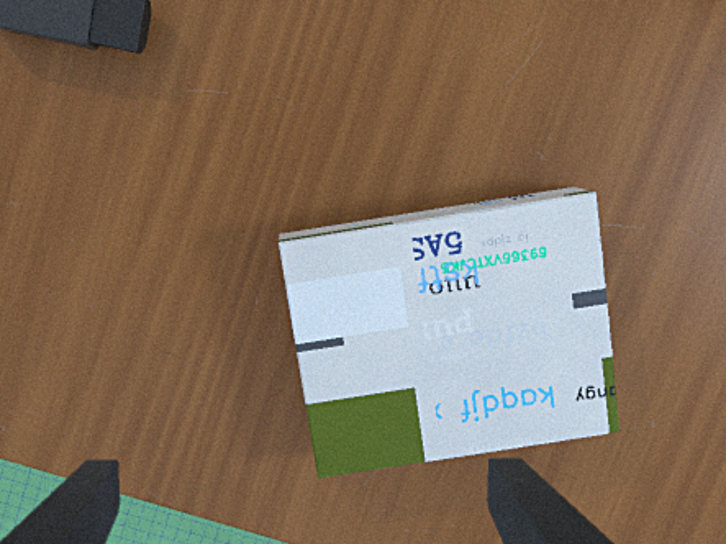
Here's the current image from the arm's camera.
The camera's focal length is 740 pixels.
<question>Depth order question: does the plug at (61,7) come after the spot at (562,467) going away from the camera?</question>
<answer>No.</answer>
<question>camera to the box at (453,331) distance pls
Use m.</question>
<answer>~0.267 meters.</answer>
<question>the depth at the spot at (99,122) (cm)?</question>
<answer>~26.2 centimeters.</answer>
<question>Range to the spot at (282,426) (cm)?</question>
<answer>~29.1 centimeters.</answer>
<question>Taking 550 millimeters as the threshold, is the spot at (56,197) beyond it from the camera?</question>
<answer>No.</answer>
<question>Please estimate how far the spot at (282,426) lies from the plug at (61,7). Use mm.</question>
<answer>~173 millimeters.</answer>
